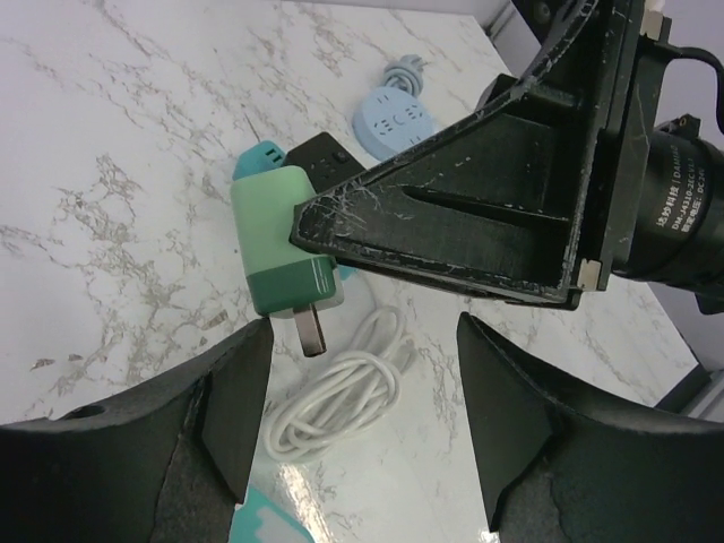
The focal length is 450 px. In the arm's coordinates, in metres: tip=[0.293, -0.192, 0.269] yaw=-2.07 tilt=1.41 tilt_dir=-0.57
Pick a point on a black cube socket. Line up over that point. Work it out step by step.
Black cube socket: at (328, 163)
Going straight down, the gripper lands at: (239, 442)
Gap right in the picture ≈ 0.031 m
Gap up in the picture ≈ 0.222 m
Picture right, in the arm's axes = (cos(yaw), sin(yaw)) = (cos(-2.07), sin(-2.07)) = (-0.479, -0.878)
Picture up, in the arm's axes = (-sin(yaw), cos(yaw)) = (0.878, -0.479)
Move = gap right × picture right + gap up × picture up = 0.031 × (-0.479, -0.878) + 0.222 × (0.878, -0.479) = (0.180, -0.134) m
Target = tip + move = (0.293, -0.192) + (0.180, -0.134) = (0.473, -0.326) m
Length of the move = √(0.180² + (-0.134)²) = 0.224 m
Lined up to begin with (within 0.02 m)? 0.224 ≥ 0.02, so no
